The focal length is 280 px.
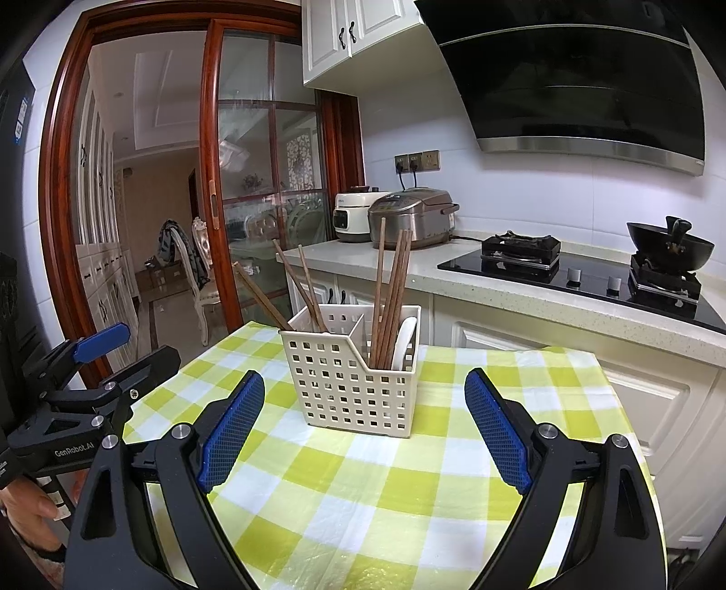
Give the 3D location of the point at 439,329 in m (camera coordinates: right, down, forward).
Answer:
(0.187, 0.073, 0.688)

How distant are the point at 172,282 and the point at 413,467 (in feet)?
18.631

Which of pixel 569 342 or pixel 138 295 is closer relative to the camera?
pixel 569 342

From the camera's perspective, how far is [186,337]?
7.686 feet

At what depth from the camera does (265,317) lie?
1381mm

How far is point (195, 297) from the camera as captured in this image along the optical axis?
2044 millimetres

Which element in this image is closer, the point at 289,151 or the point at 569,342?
the point at 569,342

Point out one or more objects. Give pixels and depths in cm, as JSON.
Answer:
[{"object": "cream perforated utensil basket", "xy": [354, 390], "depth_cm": 30.2}, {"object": "green-and-white checked tablecloth", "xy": [363, 495], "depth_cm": 24.1}, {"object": "white spoon", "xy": [404, 341], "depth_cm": 31.9}]

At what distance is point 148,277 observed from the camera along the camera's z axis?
13.268 feet

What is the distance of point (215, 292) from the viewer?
6.793 ft

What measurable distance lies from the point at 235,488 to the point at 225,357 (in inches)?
13.28

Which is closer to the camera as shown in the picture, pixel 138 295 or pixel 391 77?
pixel 391 77

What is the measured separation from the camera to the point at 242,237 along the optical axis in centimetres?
120.1

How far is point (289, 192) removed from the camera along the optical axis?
134.0 centimetres

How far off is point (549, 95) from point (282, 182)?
1.243 m

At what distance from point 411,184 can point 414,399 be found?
1182 millimetres

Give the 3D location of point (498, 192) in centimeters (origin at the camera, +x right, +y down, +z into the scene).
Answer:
(53.3, -43.2, 97.3)

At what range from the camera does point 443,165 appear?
3.636 ft
